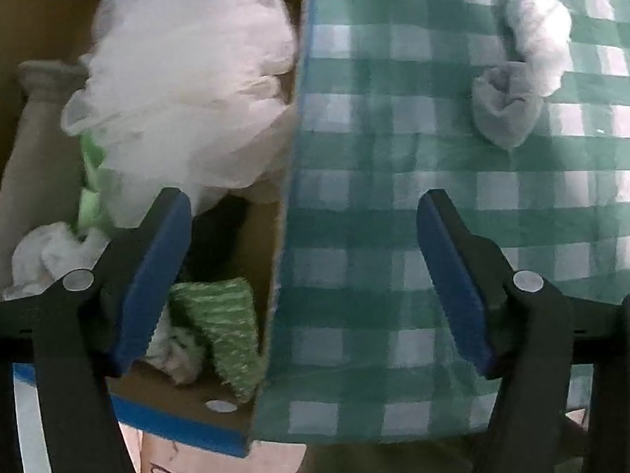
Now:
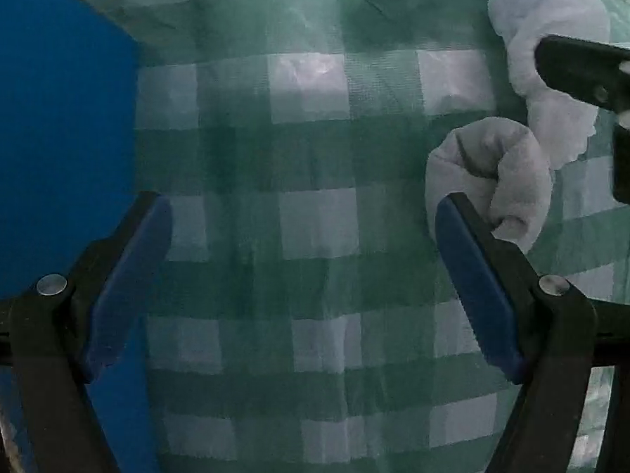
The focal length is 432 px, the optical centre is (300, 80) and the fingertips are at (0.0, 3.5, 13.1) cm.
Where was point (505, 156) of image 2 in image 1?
[513, 73]
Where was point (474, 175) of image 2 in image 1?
[495, 89]
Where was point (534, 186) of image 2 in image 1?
[527, 88]
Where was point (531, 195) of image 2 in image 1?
[528, 93]
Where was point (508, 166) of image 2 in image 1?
[515, 76]
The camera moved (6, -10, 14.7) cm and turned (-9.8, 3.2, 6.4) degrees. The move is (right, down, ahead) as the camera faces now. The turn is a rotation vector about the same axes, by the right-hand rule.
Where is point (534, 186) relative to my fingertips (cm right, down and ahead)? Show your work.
In image 1: (527, 88)
Lens distortion: too large to triangulate
Depth ≈ 13.9 cm
Right of the camera ≈ 8.6 cm
Down from the camera ≈ 3.9 cm
Offset = (right, down, depth) − fingertips = (8.6, 3.9, 13.9) − (0.0, 3.5, 13.1) = (8.6, 0.4, 0.8) cm
If I closed now, would that point be between the fingertips? no
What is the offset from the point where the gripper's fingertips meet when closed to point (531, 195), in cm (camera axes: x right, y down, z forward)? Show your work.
In image 1: (528, 93)
Lens distortion: too large to triangulate
Depth ≈ 13.8 cm
Right of the camera ≈ 8.5 cm
Down from the camera ≈ 4.2 cm
Offset = (right, down, depth) − fingertips = (8.5, 4.2, 13.8) − (0.0, 3.5, 13.1) = (8.5, 0.7, 0.7) cm
If I closed now, would that point be between the fingertips? no
